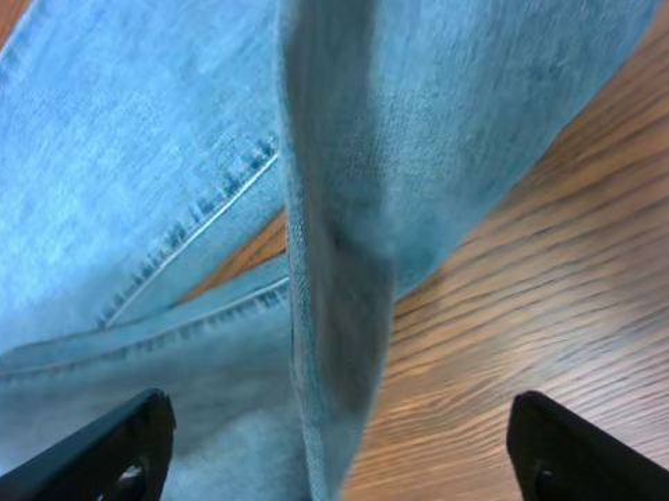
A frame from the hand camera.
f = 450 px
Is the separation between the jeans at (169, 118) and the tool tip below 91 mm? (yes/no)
no
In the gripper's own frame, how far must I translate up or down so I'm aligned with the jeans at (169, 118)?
up by 36 mm
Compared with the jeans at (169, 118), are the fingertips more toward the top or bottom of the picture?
bottom
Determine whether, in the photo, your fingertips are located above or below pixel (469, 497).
above
